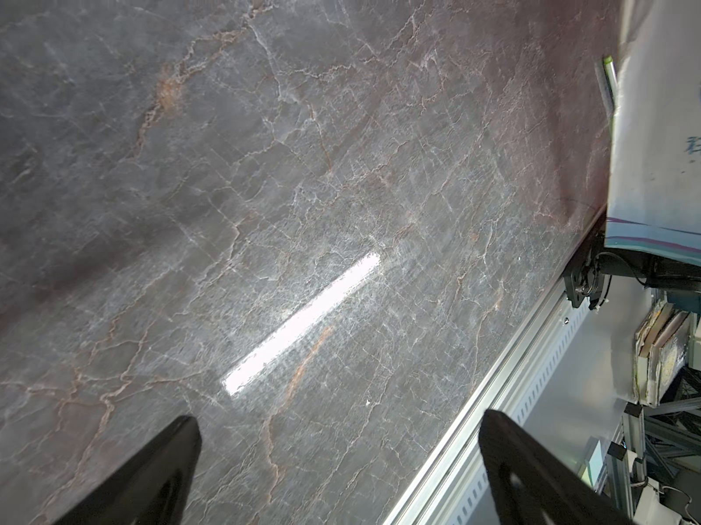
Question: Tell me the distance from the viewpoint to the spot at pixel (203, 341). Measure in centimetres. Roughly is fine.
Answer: 17 centimetres

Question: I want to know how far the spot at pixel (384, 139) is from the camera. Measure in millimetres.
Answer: 233 millimetres

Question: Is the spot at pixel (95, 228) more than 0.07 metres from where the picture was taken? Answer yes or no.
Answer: yes

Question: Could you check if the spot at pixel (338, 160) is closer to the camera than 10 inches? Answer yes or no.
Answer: yes

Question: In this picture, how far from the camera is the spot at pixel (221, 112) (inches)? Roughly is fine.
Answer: 6 inches

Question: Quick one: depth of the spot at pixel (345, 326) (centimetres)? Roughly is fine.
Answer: 23 centimetres

